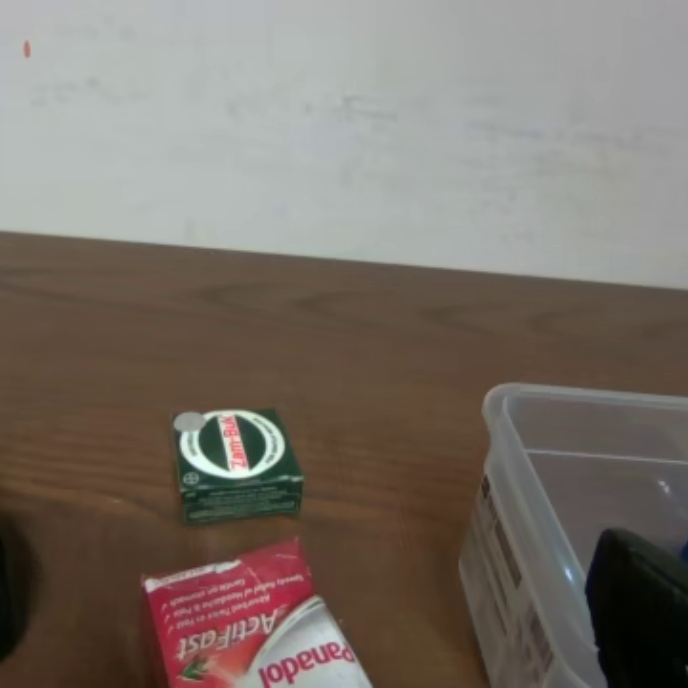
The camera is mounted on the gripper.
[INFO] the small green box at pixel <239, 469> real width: 6.2 centimeters
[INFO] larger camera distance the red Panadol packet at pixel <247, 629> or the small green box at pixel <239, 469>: the small green box
